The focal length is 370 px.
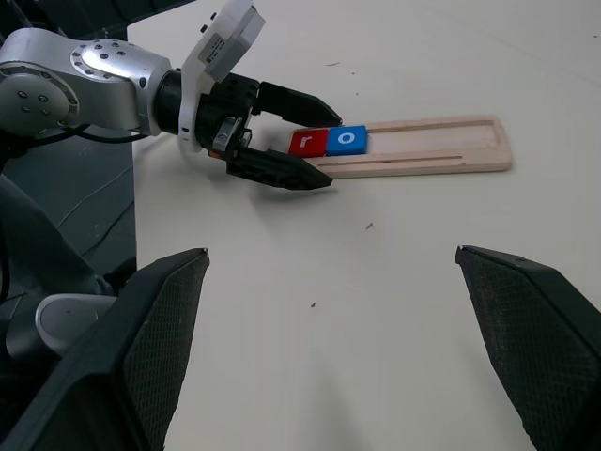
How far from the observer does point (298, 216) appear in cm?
27.3

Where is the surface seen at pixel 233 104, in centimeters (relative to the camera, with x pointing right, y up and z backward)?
(-4.5, 8.7, -26.8)

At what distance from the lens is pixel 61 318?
40.1 centimetres

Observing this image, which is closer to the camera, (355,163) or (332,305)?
(332,305)

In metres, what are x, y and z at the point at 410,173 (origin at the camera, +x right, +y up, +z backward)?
(0.086, 0.038, -0.275)

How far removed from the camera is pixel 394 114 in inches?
12.86

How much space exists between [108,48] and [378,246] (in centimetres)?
25.1

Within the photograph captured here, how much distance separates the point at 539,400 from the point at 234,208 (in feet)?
0.817

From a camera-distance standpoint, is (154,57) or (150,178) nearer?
(154,57)

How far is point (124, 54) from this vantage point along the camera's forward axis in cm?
27.9

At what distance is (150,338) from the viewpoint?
6.5cm

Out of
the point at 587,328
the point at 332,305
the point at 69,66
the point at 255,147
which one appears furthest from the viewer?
the point at 255,147

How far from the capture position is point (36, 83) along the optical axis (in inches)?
10.16

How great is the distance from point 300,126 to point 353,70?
10.2 cm

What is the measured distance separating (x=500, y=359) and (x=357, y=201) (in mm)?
194

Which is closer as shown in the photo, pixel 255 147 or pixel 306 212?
pixel 306 212

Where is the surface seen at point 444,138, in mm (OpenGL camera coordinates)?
(119, 68, -292)

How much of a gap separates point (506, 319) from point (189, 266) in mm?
72

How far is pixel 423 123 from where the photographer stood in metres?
0.304

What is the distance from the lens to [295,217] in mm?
274

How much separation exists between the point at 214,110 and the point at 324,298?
15.3cm

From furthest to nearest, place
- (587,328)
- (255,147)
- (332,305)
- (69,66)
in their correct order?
(255,147)
(69,66)
(332,305)
(587,328)

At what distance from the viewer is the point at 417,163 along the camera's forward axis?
0.900ft
